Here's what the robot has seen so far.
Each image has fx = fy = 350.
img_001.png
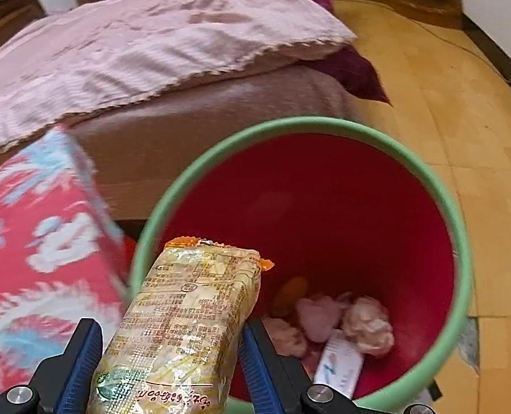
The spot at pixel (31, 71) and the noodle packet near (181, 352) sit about 151cm from each other.
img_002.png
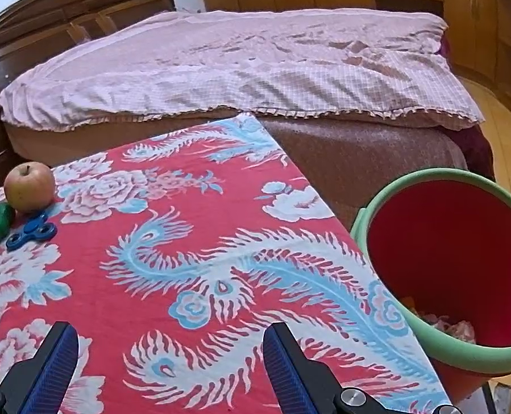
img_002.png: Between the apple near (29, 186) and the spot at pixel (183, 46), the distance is 145cm.
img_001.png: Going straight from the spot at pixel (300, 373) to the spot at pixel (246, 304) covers 4cm.
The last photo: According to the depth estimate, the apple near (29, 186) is 37cm from the camera.
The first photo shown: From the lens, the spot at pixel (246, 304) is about 12cm away.
